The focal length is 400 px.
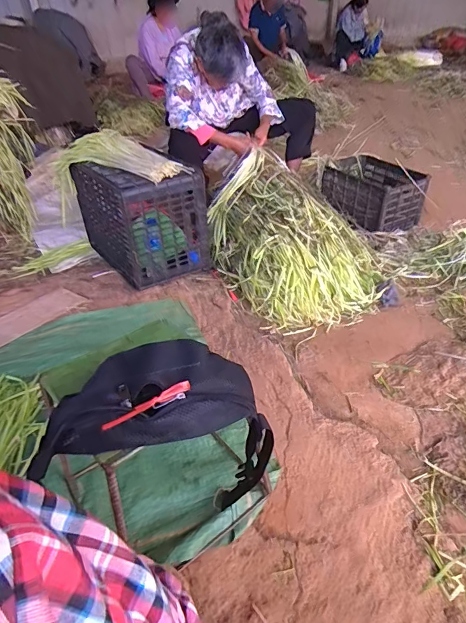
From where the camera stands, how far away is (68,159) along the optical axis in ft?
4.55

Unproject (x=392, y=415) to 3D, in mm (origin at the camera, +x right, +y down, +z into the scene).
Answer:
(392, 255, 945)

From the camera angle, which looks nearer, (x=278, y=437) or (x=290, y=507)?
(x=290, y=507)

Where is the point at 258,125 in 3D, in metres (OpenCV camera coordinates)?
(0.110, -0.780, 1.720)

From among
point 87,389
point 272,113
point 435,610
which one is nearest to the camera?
point 87,389

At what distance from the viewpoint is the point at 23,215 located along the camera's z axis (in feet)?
5.33

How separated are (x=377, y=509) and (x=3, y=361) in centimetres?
96.4

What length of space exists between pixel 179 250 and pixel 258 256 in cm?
25.9

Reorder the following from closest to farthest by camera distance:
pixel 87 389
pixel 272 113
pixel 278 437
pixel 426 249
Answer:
pixel 87 389 → pixel 278 437 → pixel 426 249 → pixel 272 113

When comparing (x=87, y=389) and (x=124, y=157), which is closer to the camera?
(x=87, y=389)

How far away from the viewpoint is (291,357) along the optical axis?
1.12 meters

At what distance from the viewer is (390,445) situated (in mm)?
883

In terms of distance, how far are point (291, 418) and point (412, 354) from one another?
429 mm

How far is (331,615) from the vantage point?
59.7 cm

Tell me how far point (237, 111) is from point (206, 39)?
12.41 inches

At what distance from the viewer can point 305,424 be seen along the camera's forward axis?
0.90 m

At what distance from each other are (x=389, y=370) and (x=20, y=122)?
1622 mm

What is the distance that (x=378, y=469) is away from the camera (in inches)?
31.91

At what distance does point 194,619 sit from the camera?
0.835ft

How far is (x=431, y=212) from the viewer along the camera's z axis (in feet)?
5.69

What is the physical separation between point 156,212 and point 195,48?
2.267 feet

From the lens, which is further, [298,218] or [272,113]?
[272,113]

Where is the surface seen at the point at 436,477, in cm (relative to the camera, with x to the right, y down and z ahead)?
(43.3, 35.2, 80.8)
